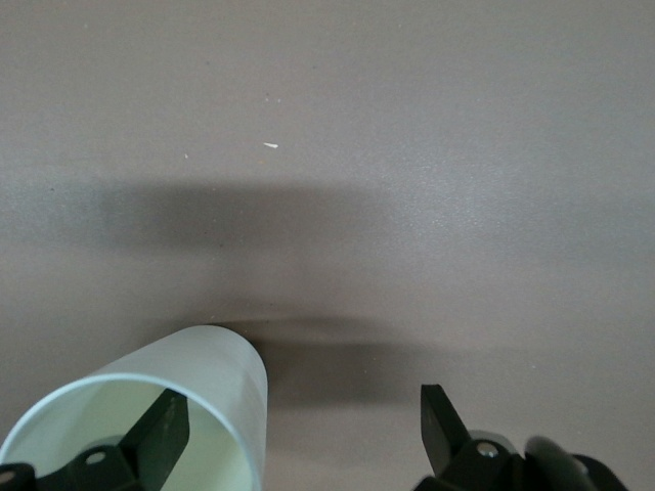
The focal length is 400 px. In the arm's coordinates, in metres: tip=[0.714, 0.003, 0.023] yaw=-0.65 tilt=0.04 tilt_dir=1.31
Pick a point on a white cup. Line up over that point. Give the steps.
White cup: at (208, 363)
Spot straight below the gripper: (307, 366)
Error right in the image ~ -0.030 m
Error up in the image ~ 0.023 m
Image right, in the arm's axes = (cos(yaw), sin(yaw)) = (cos(-0.65), sin(-0.65)) = (0.796, -0.605)
Image up, in the arm's axes = (-sin(yaw), cos(yaw)) = (0.605, 0.796)
Move = error right * image right + error up * image up = -0.030 * (0.796, -0.605) + 0.023 * (0.605, 0.796) = (-0.010, 0.036) m
New position = tip + move = (0.714, 0.003) + (-0.010, 0.036) = (0.704, 0.039) m
Length of the move = sqrt((-0.010)**2 + 0.036**2) = 0.037 m
Lined up already (within 0.02 m)? 0.037 >= 0.02, so no
